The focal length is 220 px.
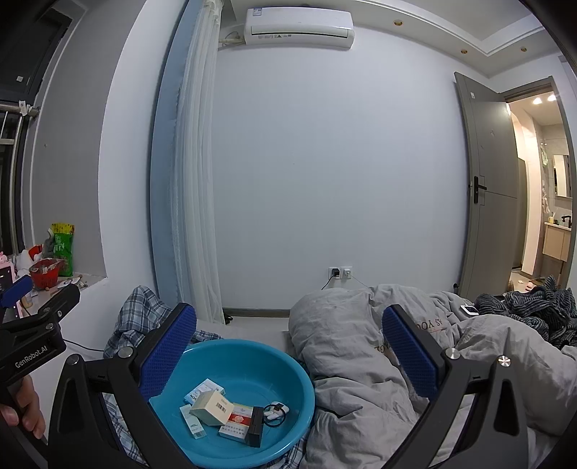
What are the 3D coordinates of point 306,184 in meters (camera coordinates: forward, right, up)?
(1.430, 0.126, 0.372)

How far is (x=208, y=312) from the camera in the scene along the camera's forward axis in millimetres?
1013

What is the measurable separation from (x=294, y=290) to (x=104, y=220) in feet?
4.225

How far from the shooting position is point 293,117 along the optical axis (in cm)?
134.0

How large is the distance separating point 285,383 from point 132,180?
3.036 ft

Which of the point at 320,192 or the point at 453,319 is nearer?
the point at 453,319

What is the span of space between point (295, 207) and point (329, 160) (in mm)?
397

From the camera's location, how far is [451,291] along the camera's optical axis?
159.4 cm

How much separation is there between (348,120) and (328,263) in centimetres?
102.3

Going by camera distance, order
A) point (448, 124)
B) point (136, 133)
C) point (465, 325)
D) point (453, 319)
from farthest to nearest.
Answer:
point (448, 124) > point (136, 133) > point (453, 319) > point (465, 325)

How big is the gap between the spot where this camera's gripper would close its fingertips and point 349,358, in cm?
38.7

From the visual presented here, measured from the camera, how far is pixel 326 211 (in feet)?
4.807

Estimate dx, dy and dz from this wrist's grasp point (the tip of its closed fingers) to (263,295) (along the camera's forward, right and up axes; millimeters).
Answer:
(1459, -176, -366)

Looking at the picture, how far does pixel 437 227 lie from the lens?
1.480 metres

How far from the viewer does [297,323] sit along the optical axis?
598 millimetres

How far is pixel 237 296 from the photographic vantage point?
159.1 cm

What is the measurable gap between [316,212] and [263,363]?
113.3 centimetres

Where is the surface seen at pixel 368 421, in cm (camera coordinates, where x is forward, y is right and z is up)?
(24.7, 12.9, -28.7)

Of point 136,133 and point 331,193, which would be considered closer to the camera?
point 136,133

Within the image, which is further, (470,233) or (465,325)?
(470,233)

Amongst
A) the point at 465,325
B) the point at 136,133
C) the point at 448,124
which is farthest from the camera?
the point at 448,124

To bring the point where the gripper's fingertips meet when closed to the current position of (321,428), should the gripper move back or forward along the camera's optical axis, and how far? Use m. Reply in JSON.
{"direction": "forward", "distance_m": 0.153}

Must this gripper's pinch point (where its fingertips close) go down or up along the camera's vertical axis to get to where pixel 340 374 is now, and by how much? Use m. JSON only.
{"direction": "down", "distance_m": 0.237}

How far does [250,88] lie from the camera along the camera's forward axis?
1.292 meters

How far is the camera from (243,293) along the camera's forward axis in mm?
1585

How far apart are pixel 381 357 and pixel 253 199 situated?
1248 mm

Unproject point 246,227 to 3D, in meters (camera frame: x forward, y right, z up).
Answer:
(1.488, -0.274, 0.088)
